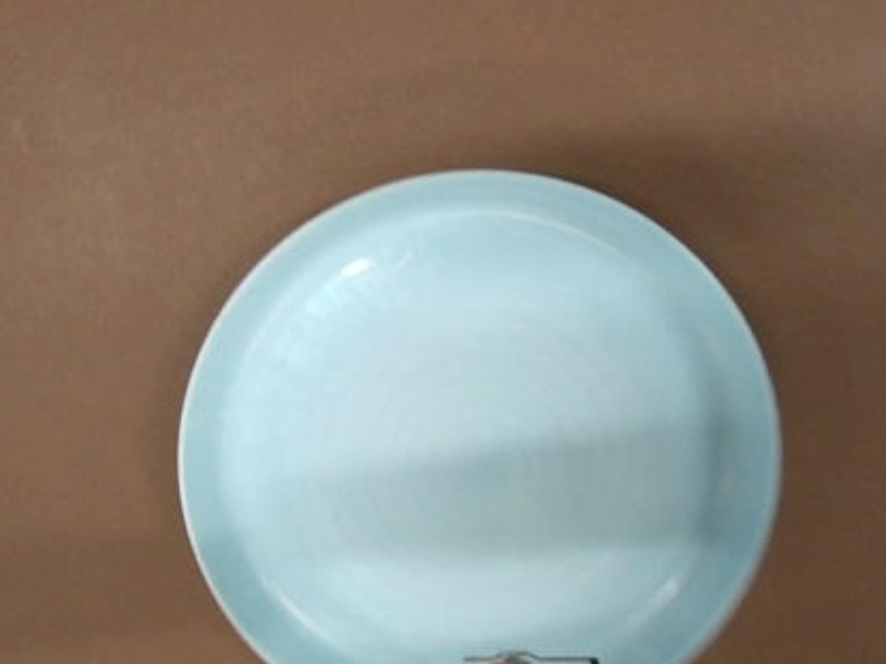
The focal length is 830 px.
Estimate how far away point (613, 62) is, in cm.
24.0
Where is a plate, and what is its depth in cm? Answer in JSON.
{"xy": [483, 419], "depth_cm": 26.4}
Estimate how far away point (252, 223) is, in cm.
25.0
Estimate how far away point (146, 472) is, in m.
0.272
